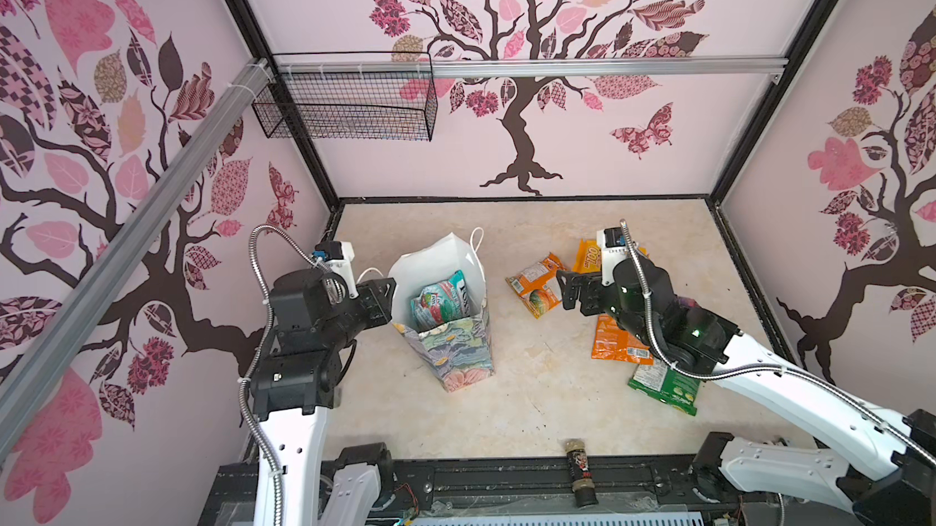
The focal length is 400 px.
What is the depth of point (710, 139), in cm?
115.6
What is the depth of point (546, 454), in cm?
80.2
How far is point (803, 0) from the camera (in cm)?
87.0
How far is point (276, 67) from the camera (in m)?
0.912
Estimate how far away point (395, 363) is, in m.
0.905
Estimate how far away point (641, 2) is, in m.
0.856
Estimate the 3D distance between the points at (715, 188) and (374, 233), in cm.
103.7
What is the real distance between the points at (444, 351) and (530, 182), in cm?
65.0
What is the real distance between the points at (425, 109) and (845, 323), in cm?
96.1
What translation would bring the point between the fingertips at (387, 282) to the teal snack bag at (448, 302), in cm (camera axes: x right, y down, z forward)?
7.9, 6.6, 18.1
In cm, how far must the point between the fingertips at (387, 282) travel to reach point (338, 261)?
11.8
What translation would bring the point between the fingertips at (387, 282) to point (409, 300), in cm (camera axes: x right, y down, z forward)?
0.6, 5.2, 12.5
